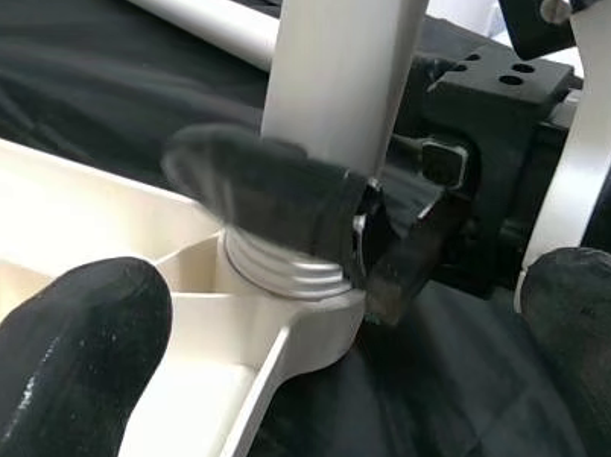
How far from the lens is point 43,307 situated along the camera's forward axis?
7.3 cm

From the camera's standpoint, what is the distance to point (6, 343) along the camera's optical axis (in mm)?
67

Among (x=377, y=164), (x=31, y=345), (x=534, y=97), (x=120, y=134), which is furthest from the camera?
(x=120, y=134)

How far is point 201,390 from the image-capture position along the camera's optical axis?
0.19 meters

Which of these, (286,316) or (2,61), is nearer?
(286,316)

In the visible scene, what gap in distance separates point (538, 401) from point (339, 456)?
0.274 feet

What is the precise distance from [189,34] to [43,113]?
14.5 centimetres

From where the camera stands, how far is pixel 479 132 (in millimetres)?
151

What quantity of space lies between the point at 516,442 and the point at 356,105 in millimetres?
133

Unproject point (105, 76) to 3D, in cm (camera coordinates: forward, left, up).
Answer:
(33.2, 10.8, 8.2)

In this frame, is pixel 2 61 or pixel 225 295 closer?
pixel 225 295

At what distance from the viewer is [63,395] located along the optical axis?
2.50 inches

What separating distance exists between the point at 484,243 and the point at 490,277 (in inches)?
0.46

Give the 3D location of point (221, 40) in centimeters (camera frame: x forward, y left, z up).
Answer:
(39.2, 5.4, 12.0)

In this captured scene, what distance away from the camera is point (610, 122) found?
5.04 inches

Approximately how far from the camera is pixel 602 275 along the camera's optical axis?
8.3 cm

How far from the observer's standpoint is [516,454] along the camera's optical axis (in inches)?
8.35

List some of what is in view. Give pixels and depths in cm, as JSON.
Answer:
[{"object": "leg", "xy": [356, 44], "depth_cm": 16.4}]
